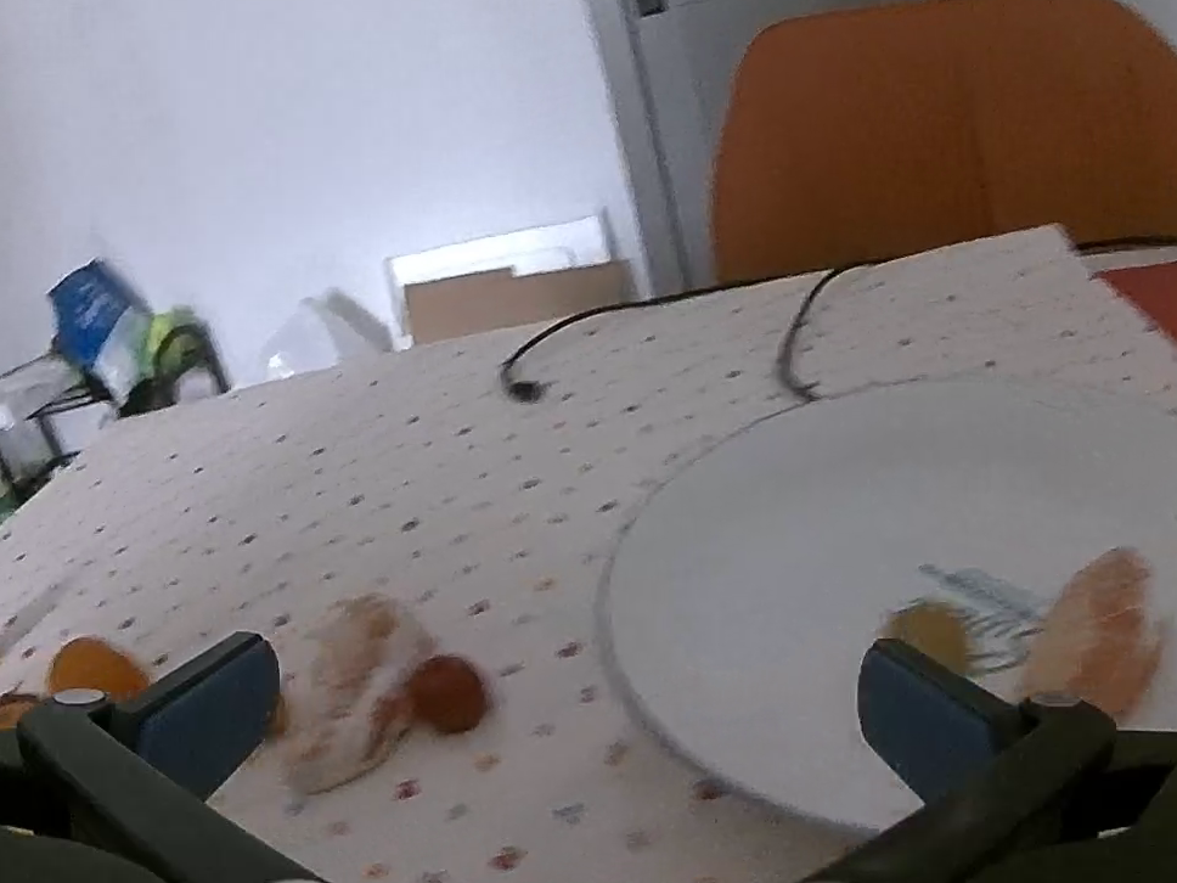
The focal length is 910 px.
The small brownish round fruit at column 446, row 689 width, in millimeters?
23 mm
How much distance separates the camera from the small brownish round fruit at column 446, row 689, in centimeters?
27.1 cm
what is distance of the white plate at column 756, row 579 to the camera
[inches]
11.2 in
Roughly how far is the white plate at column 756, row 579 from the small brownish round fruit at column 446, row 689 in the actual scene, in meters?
0.104 m
